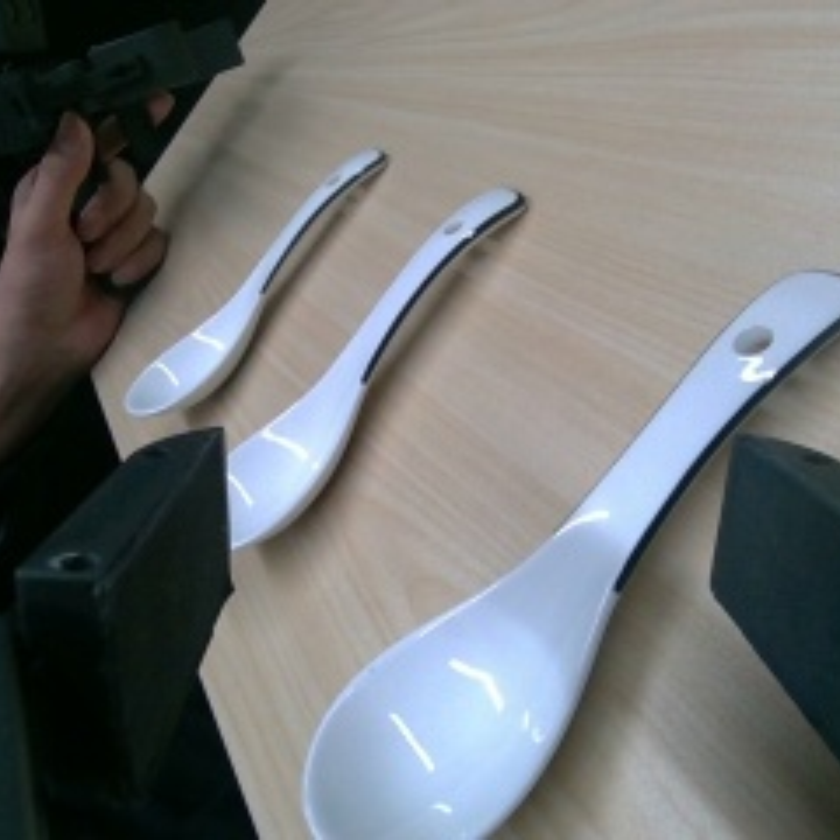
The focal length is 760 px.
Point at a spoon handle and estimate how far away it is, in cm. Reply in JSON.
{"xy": [810, 306], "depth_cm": 13.1}
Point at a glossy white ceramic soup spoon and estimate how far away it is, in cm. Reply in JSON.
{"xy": [183, 376], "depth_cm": 28.1}
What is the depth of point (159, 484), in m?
0.082
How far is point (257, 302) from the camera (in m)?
0.284
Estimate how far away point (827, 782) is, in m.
0.105
